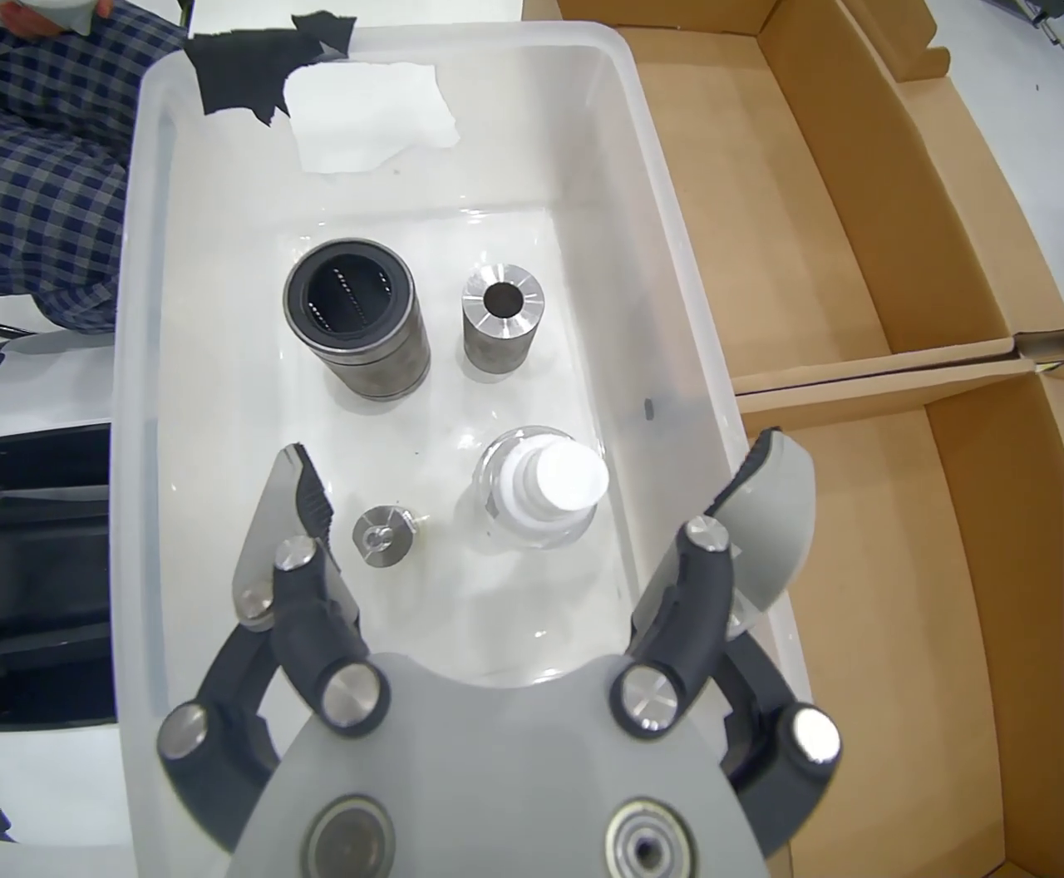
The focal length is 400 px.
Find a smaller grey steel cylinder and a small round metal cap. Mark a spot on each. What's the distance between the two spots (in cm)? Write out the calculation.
Smaller grey steel cylinder: pixel (500, 297), depth ≈ 18.8 cm
Small round metal cap: pixel (183, 730), depth ≈ 6.5 cm
Difference in the image plane ≈ 12.5 cm
Depth difference = 18.8 - 6.5 = 12.3 cm
Distance = √(difference in the image plane² + depth difference²) = √(12.5² + 12.3²) = 17.5 cm
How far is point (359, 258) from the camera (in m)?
0.163
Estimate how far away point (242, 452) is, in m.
0.205
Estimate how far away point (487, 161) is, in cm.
21.4
